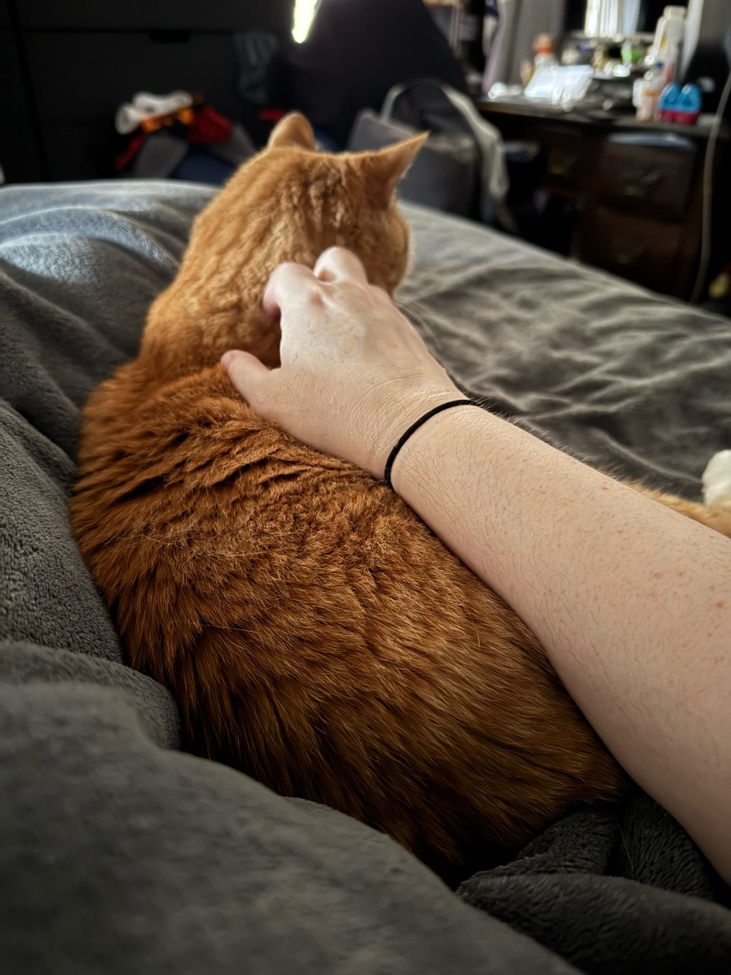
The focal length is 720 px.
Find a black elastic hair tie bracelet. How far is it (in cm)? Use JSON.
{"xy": [416, 428], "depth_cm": 35.7}
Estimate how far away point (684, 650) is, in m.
0.27
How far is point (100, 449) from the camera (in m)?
0.40
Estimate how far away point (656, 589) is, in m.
0.28
